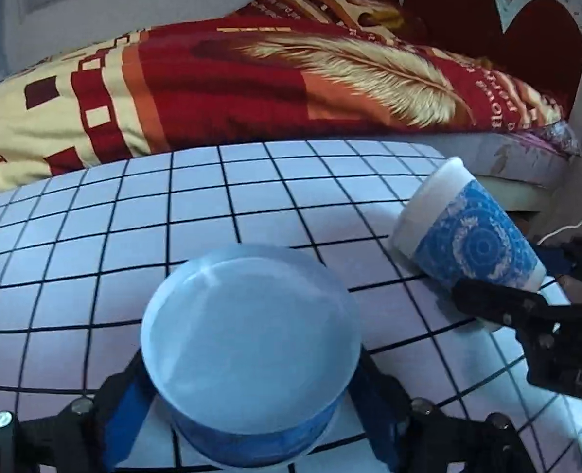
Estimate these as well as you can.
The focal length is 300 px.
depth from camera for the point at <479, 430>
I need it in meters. Around 0.063 meters.
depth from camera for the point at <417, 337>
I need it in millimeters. Roughly 144 millimeters from the viewpoint.
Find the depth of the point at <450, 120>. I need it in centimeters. The depth is 37.1 centimeters.
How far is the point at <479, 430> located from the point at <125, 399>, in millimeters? ~111 millimeters
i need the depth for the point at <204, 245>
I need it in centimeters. Somewhere near 18.0 centimeters.
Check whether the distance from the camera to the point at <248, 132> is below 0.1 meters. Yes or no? no
